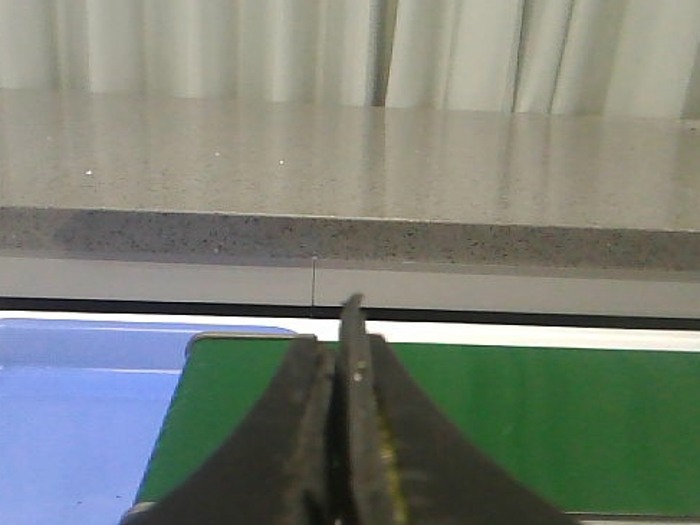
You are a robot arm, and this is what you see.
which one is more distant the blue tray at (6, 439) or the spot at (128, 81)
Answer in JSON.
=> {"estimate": "spot at (128, 81)"}
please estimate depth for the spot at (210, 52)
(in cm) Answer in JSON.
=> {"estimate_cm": 108.9}
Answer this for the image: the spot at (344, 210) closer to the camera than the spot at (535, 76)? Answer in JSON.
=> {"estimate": true}
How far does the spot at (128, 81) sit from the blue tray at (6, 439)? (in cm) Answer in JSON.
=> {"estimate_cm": 80.4}
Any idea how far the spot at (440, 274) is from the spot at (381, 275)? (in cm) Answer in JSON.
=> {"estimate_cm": 5.1}
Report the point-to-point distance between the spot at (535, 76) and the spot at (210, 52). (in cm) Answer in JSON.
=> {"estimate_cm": 50.6}
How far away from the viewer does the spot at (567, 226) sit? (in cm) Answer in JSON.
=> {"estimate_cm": 58.5}
